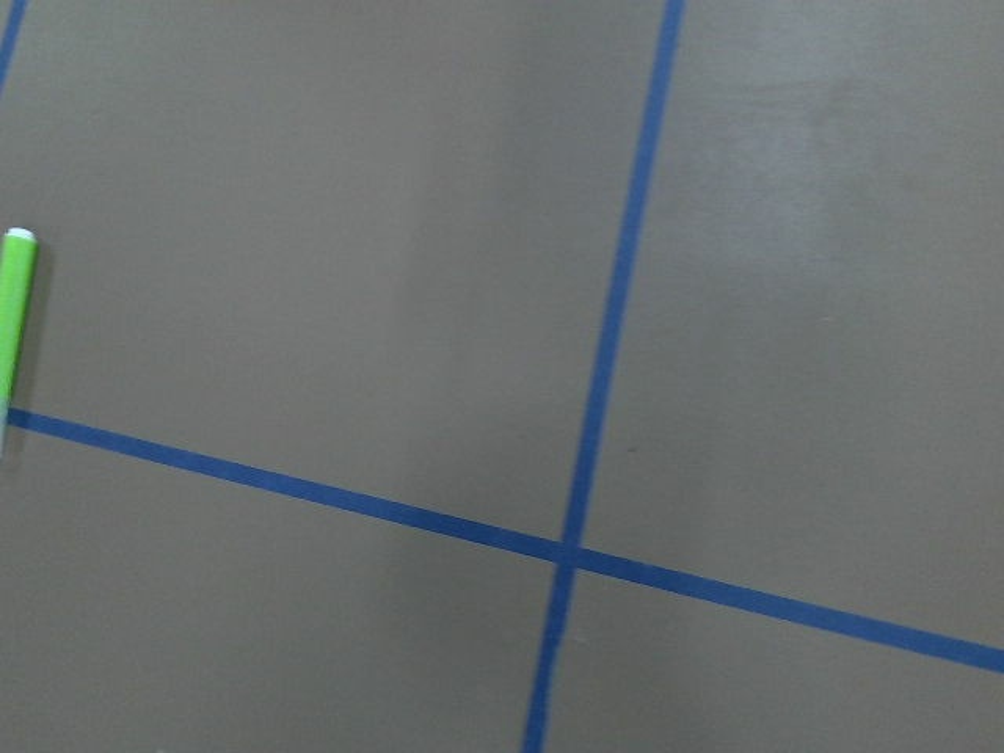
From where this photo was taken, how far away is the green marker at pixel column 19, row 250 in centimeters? Around 42.2cm
